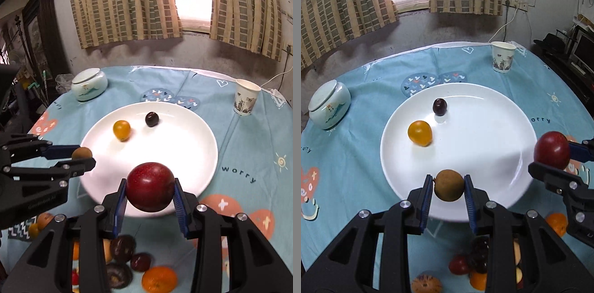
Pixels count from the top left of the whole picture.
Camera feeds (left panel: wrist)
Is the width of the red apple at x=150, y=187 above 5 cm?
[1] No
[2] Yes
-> [1] No
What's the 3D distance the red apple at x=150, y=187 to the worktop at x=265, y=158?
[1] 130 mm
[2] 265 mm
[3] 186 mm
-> [2] 265 mm
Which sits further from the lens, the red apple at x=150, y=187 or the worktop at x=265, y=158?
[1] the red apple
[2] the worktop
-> [2] the worktop
